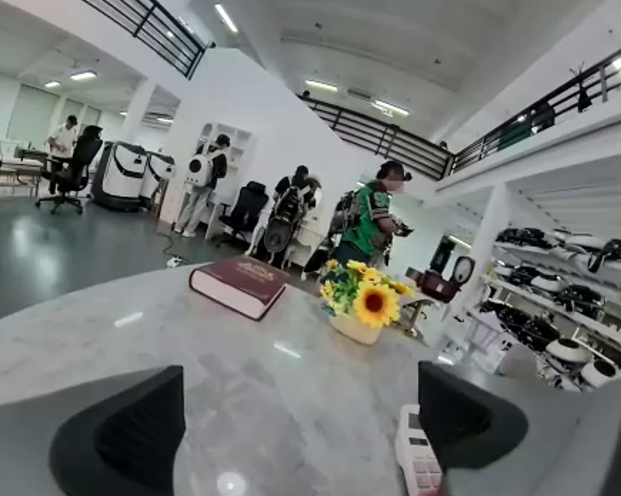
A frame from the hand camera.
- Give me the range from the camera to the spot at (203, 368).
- roughly 0.7 ft
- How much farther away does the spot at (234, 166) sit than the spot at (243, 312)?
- roughly 10.3 ft
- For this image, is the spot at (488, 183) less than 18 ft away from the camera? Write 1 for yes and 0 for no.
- 1
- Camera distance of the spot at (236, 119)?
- roughly 11.2 ft
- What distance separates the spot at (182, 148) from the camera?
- roughly 11.6 ft
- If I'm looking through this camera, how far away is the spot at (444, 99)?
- roughly 15.5 ft
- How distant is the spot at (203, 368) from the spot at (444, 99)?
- roughly 23.7 ft
